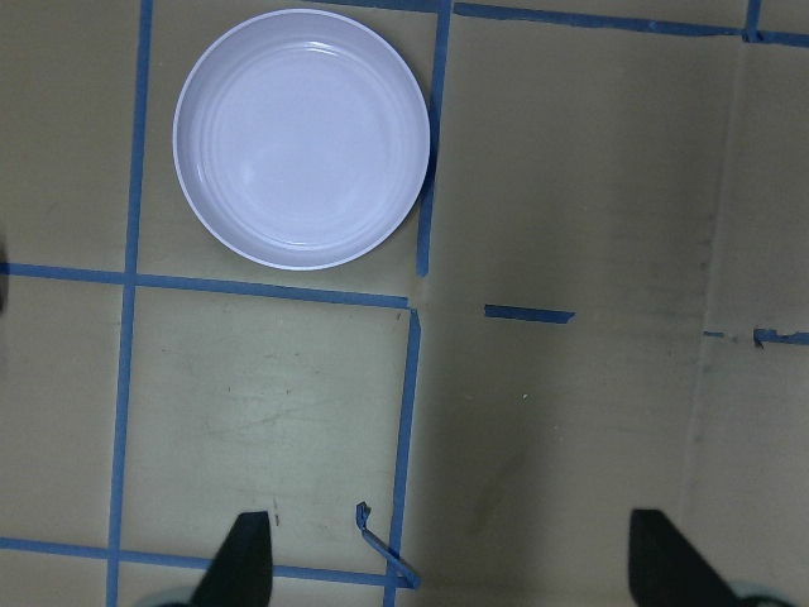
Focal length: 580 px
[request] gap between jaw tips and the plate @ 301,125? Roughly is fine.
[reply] Around 39 centimeters to the plate @ 301,125.
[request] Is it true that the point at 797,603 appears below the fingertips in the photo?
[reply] Yes.
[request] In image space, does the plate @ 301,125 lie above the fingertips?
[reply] Yes.
